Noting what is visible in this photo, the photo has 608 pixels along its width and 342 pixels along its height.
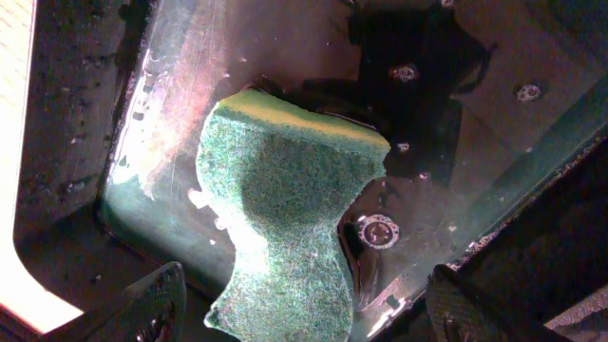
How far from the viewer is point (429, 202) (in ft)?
0.43

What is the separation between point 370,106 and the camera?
121 millimetres

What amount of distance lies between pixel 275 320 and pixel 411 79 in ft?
0.37

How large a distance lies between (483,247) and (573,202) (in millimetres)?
38

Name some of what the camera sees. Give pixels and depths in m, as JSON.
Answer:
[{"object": "green sponge", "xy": [284, 218], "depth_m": 0.113}]

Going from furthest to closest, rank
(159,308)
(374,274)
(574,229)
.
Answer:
(374,274), (574,229), (159,308)

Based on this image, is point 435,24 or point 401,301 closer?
point 435,24

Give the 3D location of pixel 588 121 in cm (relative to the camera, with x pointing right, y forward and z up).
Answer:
(9.9, 10.7, 1.8)

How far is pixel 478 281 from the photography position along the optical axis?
12.8cm

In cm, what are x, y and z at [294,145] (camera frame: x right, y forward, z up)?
(-0.4, 10.3, 0.8)

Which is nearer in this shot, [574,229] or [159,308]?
[159,308]

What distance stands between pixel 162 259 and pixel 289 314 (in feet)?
0.30

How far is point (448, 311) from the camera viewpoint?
0.08 metres

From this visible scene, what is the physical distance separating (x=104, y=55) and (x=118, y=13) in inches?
0.67

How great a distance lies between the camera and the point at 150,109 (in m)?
0.14

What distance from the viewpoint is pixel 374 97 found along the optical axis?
0.12m

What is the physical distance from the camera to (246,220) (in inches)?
4.56

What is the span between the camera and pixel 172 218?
0.17 meters
